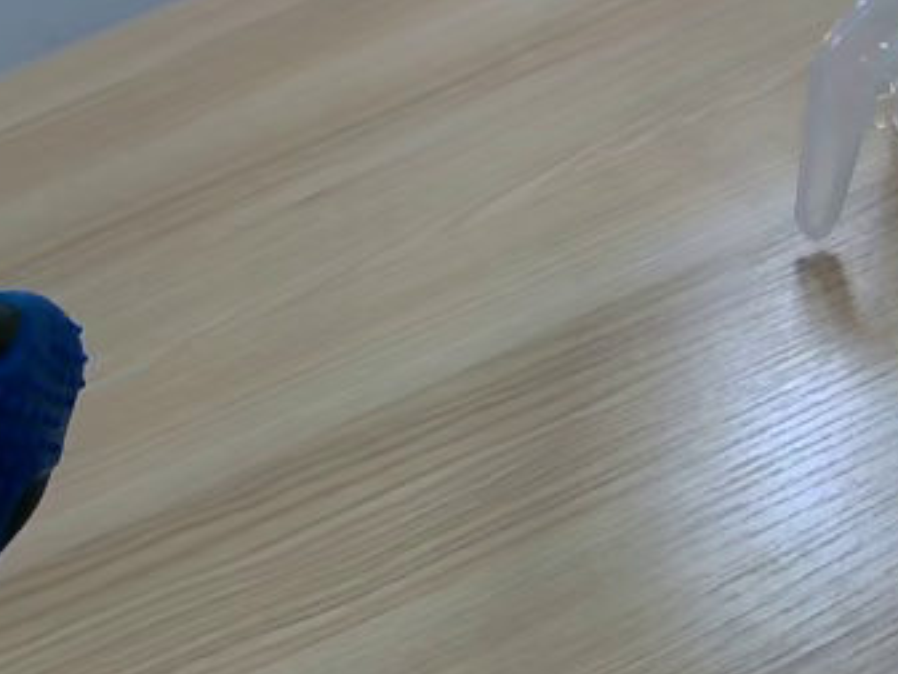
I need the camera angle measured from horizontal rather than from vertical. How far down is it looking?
Approx. 48°

